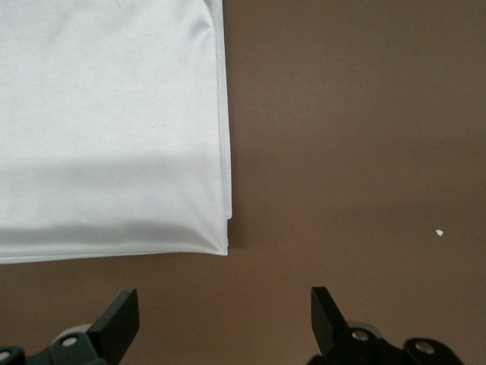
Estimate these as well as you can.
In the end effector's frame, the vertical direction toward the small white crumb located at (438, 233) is down.
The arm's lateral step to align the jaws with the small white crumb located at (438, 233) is 27.0 cm right.
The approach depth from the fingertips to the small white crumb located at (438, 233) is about 21.9 cm.
